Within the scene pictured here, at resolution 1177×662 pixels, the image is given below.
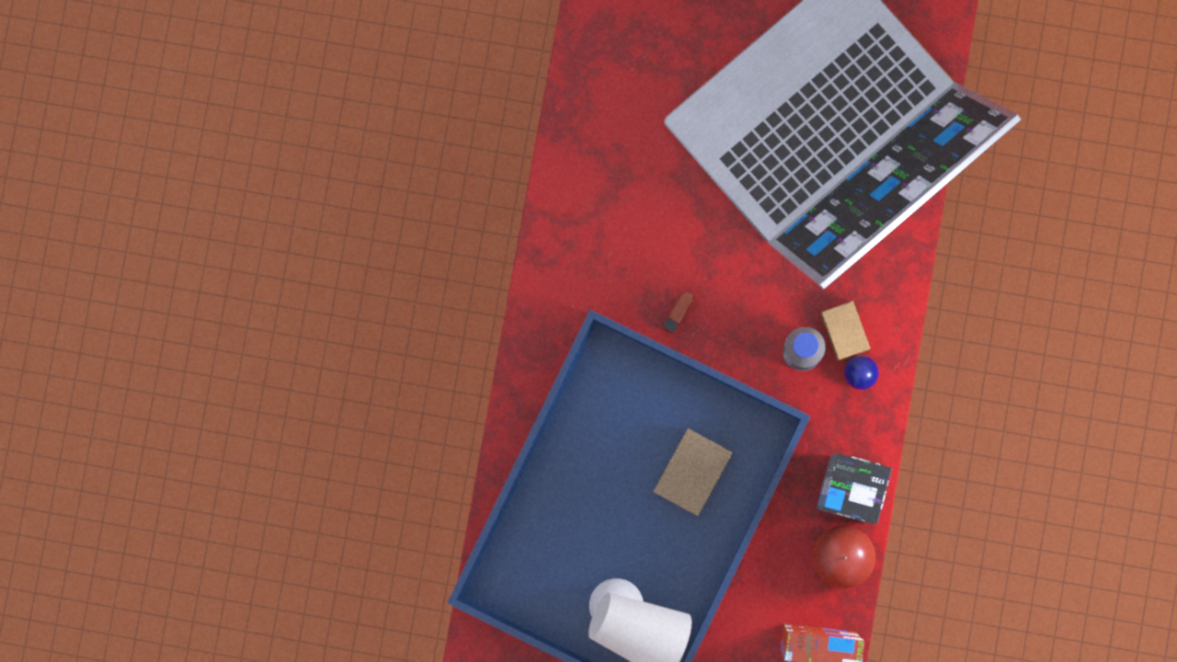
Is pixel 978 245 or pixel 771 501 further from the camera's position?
pixel 978 245

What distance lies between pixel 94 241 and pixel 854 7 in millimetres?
1347

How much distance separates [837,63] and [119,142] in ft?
4.191

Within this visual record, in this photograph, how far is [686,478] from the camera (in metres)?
3.013

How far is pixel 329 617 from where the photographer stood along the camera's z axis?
3.730 metres

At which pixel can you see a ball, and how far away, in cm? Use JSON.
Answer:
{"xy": [861, 372], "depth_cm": 300.3}

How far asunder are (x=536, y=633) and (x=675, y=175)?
602 mm

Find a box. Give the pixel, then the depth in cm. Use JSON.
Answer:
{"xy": [820, 644], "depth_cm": 283.7}

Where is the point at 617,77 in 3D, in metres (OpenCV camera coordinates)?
(0.037, -0.321, 3.086)

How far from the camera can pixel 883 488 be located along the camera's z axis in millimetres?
2848

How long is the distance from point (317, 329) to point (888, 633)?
38.94 inches

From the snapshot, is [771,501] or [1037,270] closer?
[771,501]

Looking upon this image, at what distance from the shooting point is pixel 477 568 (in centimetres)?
305.2

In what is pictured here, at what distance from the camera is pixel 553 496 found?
120.18 inches

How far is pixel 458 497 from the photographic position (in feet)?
12.242

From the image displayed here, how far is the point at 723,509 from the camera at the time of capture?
3.040 metres

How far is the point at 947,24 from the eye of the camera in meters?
3.069

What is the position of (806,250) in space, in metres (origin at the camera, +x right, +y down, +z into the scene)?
(0.266, -0.098, 2.964)
